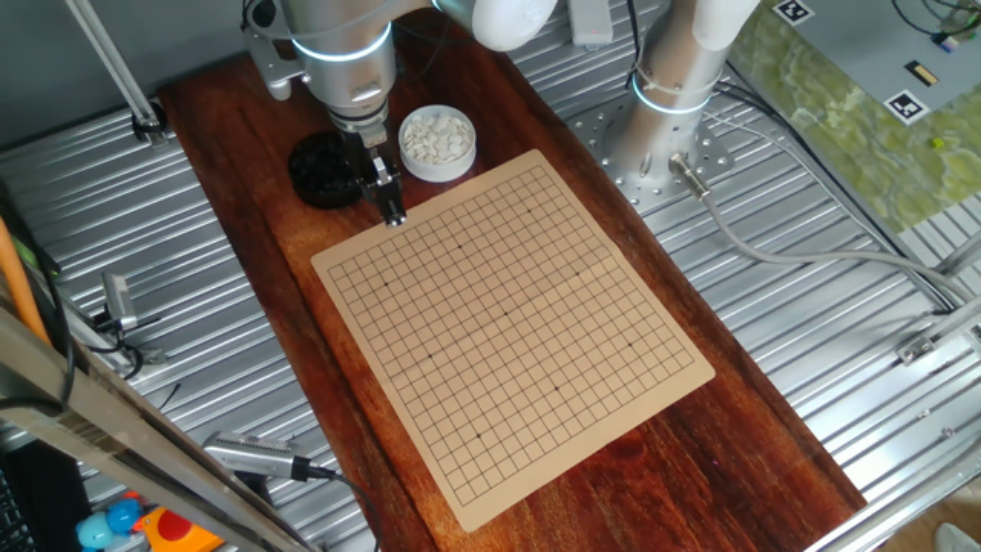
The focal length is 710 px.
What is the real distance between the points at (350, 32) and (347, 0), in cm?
3.6
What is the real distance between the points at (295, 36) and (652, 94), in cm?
58.3
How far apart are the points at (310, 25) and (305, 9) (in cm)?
1.7
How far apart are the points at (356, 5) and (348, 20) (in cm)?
1.7
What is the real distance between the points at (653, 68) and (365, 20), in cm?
52.0
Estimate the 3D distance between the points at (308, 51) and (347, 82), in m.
0.047
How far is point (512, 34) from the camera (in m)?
0.639
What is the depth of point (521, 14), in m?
0.626
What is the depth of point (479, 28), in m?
0.629
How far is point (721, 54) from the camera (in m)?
0.987
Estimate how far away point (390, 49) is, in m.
0.721
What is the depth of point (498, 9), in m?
0.609
